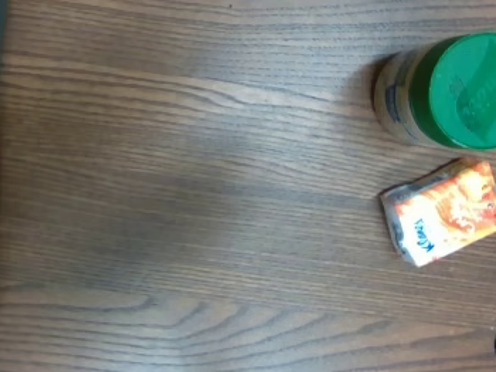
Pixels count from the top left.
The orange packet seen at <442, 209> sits 31.6 centimetres from the camera.
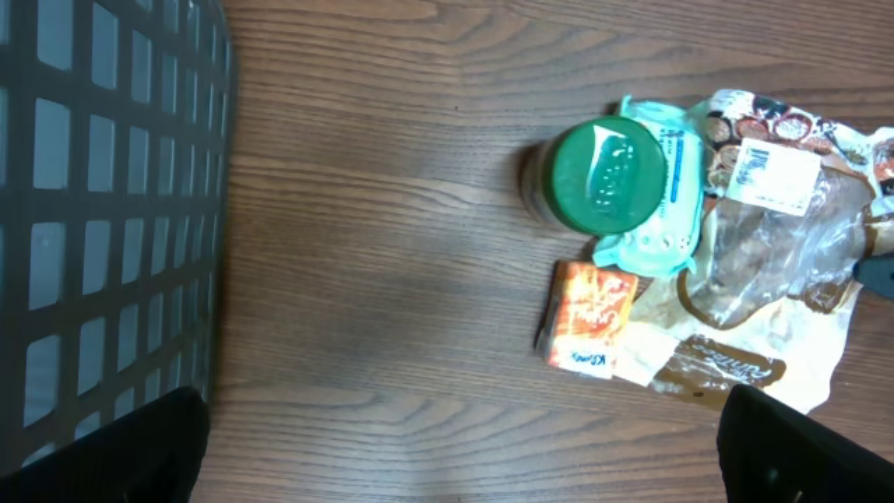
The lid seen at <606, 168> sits 23.6 centimetres from the camera.
